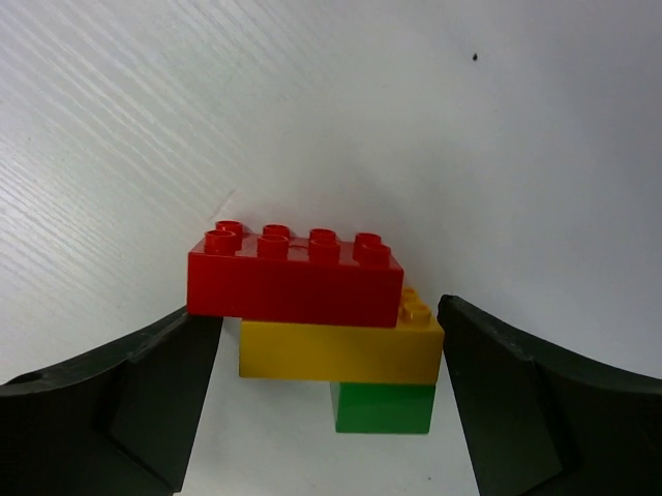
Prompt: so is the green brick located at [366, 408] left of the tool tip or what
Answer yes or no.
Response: No.

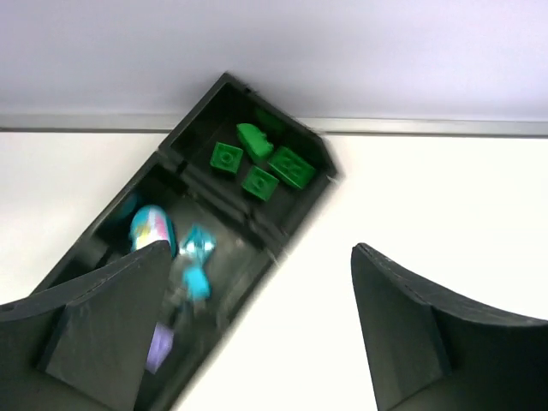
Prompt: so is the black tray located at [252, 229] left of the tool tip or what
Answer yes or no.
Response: Yes.

